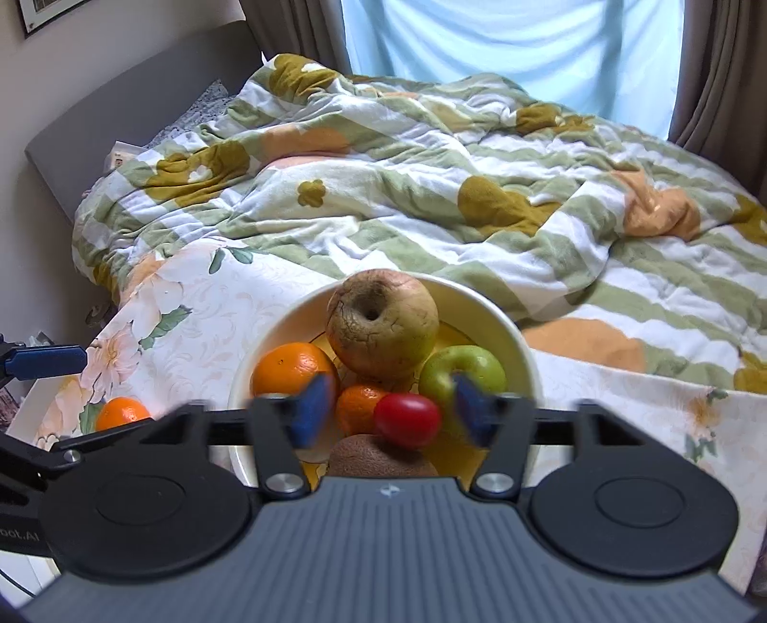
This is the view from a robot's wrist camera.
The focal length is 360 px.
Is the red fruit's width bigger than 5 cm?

no

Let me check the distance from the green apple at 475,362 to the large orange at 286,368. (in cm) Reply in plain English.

I'd say 11.1 cm.

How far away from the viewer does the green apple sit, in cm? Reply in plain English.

It's about 19.2 cm away.

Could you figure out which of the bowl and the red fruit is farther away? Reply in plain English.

The bowl.

